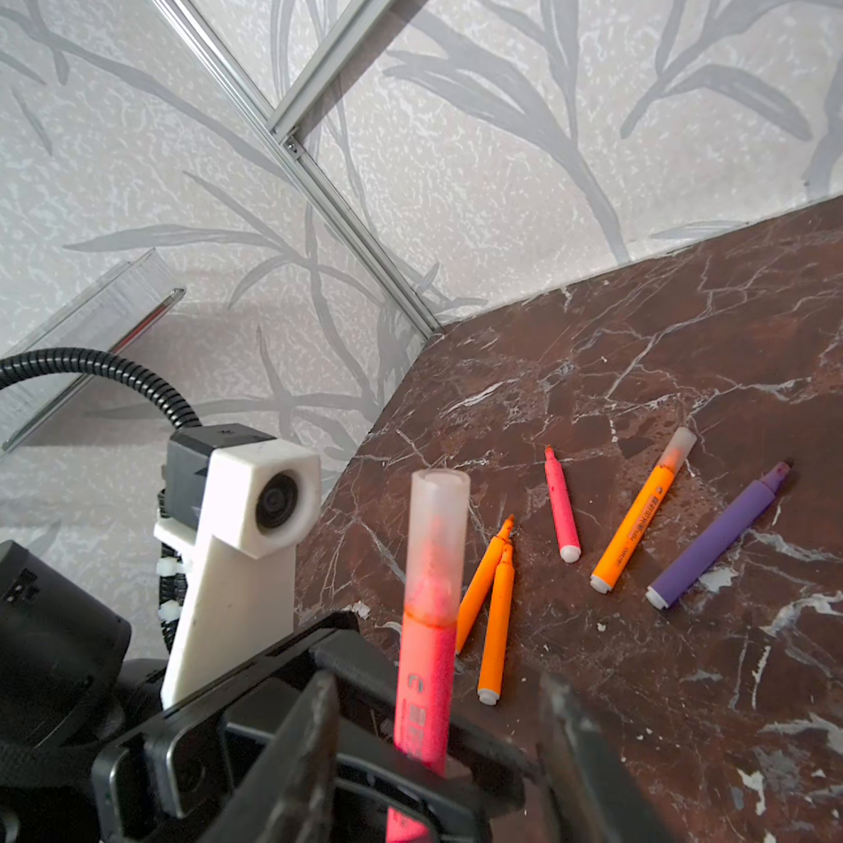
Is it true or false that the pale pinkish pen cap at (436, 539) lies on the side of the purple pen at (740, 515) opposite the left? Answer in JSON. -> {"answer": "false"}
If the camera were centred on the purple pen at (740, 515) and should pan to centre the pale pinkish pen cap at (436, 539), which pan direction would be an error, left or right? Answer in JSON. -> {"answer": "right"}
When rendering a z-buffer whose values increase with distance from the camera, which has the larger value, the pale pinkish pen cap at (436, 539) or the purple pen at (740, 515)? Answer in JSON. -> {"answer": "the purple pen"}
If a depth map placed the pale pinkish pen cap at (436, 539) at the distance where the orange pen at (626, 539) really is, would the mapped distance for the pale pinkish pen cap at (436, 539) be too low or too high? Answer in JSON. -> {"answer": "too high"}
